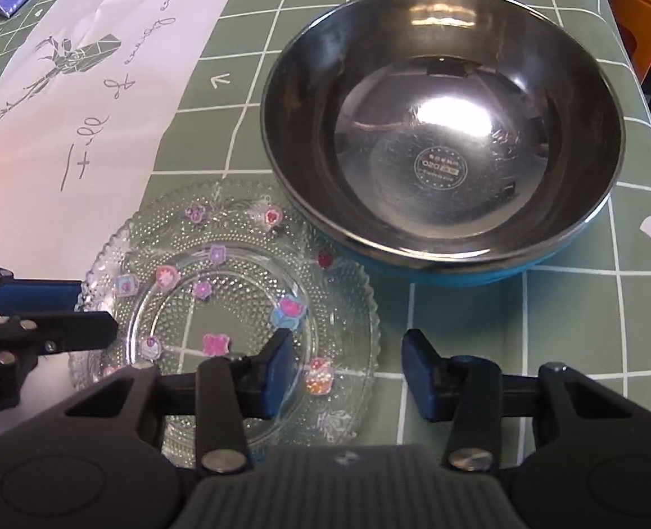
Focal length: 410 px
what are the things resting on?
they're on a green surface with a grid of white lines.

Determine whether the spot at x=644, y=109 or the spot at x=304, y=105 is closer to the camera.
the spot at x=304, y=105

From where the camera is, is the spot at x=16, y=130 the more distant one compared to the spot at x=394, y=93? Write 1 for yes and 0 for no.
1

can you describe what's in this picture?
a shiny metal bowl with a blue outside sits next to a clear textured glass plate holding small colorful beads or trinkets, with a sheet of paper with writing and a drawing to the left and black and blue gripper parts in front.

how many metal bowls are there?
there's one metal bowl.

